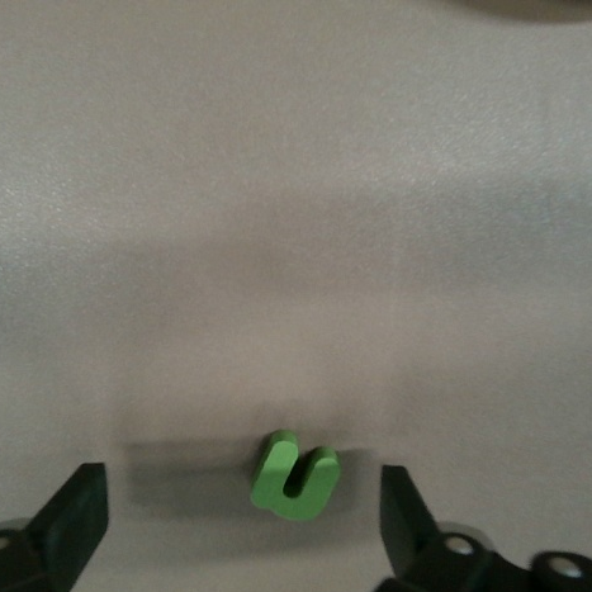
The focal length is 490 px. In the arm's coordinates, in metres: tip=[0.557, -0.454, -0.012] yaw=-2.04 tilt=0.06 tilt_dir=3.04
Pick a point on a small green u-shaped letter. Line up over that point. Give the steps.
Small green u-shaped letter: at (297, 476)
Where the gripper would land: (243, 495)
Error right in the picture ≈ 0.019 m
Error up in the picture ≈ 0.009 m
Picture right, in the arm's axes = (cos(yaw), sin(yaw)) = (cos(-2.04), sin(-2.04)) = (-0.452, -0.892)
Picture up, in the arm's axes = (-sin(yaw), cos(yaw)) = (0.892, -0.452)
Move = error right · picture right + error up · picture up = 0.019 · (-0.452, -0.892) + 0.009 · (0.892, -0.452) = (-0.001, -0.021) m
New position = tip + move = (0.557, -0.454) + (-0.001, -0.021) = (0.556, -0.475) m
Distance to move = √((-0.001)² + (-0.021)²) = 0.021 m
Lined up to begin with (within 0.02 m)? 0.021 ≥ 0.02, so no
